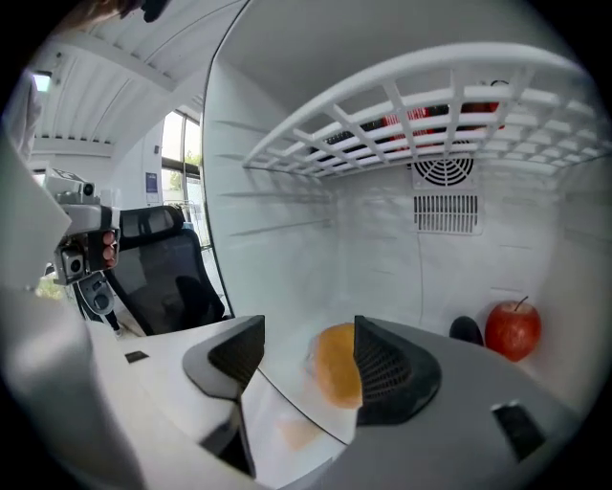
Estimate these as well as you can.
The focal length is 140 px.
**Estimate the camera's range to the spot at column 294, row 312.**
8.0 inches.

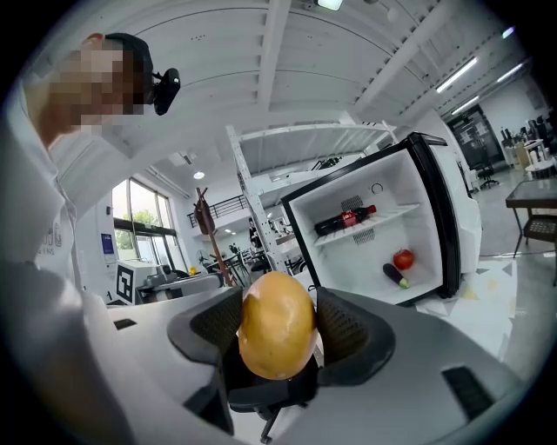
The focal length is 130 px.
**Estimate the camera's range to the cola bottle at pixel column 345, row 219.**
17.6 inches.

